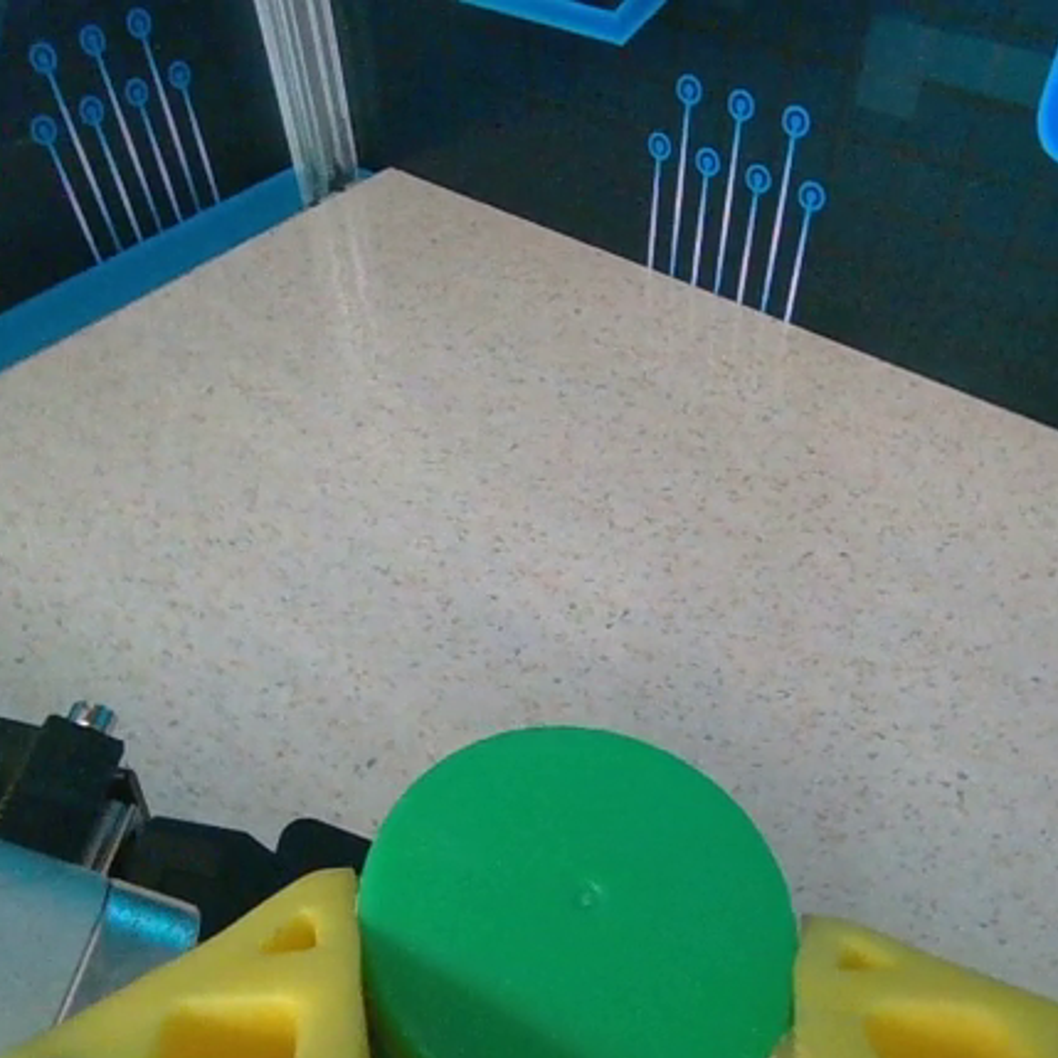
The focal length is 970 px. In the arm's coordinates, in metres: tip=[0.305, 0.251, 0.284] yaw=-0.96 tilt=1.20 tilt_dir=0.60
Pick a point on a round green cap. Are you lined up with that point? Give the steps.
Round green cap: at (578, 926)
Spot straight below the gripper: (592, 960)
Error right in the image: about -0.001 m
Error up in the image: about -0.004 m
Image right, in the arm's axes = (cos(yaw), sin(yaw)) = (cos(-0.96), sin(-0.96)) = (0.574, -0.819)
Image up, in the arm's axes = (-sin(yaw), cos(yaw)) = (0.819, 0.574)
Move = error right * image right + error up * image up = -0.001 * (0.574, -0.819) + (-0.004) * (0.819, 0.574) = (-0.004, -0.001) m
Goal = tip + move = (0.305, 0.251) + (-0.004, -0.001) = (0.301, 0.250) m
Length of the move = sqrt((-0.004)^2 + (-0.001)^2) = 0.004 m
Lined up (within 0.02 m)? 0.004 < 0.02, so yes
